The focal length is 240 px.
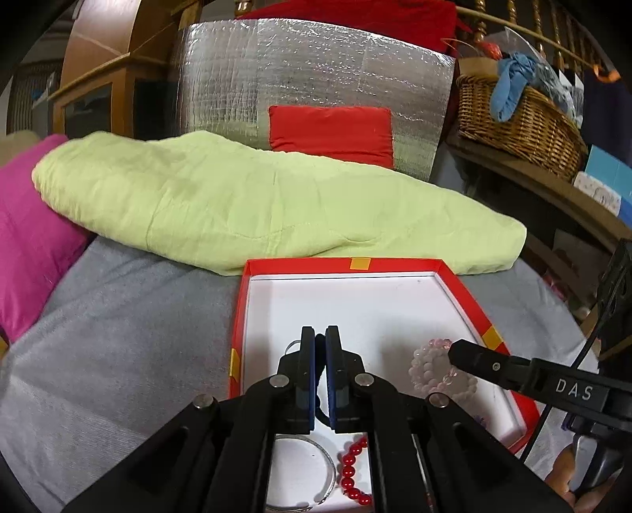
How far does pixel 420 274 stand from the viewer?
0.321 meters

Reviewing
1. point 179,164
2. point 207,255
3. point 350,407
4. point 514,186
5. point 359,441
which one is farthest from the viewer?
point 514,186

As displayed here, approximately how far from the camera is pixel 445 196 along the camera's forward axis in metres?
0.385

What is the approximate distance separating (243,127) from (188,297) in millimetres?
720

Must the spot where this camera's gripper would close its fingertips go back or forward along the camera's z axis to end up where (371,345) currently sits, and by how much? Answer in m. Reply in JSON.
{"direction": "forward", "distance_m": 0.094}

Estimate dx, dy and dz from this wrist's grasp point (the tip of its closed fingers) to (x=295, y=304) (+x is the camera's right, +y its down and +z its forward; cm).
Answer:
(-2.2, 0.2, 12.9)

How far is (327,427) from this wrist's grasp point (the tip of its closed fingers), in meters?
0.087

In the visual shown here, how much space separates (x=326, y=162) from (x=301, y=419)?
0.532m

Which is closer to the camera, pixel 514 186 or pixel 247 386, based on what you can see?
pixel 247 386

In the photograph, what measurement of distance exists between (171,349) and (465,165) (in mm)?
1127

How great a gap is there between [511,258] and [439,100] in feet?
2.148

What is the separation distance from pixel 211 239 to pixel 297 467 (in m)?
0.243

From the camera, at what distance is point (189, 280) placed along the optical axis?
0.273m

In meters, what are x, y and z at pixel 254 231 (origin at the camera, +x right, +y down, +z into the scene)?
(-0.072, -0.046, 0.276)

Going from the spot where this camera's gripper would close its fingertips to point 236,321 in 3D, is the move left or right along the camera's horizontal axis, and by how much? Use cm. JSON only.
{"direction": "left", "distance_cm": 6.9}

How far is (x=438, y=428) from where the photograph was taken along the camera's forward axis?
2.07 inches

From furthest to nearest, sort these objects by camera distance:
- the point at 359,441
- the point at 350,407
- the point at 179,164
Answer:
the point at 179,164, the point at 359,441, the point at 350,407

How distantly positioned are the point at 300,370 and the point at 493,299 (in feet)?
1.220

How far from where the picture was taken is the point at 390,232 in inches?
13.04

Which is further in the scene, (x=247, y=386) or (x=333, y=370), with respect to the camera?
(x=247, y=386)

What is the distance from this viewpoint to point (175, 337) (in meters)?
0.207

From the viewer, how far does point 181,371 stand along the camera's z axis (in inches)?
7.09

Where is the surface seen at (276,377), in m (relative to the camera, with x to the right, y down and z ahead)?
(-0.014, 0.039, 0.082)

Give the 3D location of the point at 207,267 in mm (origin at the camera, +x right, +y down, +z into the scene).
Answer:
(-133, -4, 279)

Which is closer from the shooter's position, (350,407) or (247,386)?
(350,407)

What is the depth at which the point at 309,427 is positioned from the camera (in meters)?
0.067

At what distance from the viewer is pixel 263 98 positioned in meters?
0.658
